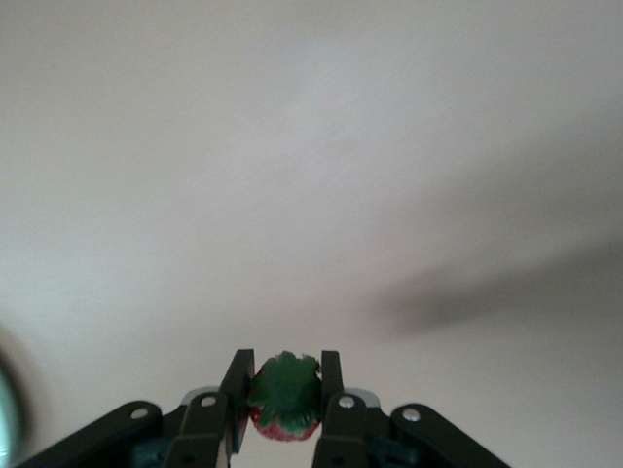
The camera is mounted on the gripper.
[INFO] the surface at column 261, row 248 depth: 10.8 inches
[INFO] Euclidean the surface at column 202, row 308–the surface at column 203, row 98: 6.3 inches
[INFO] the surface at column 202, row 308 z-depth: 11.9 inches
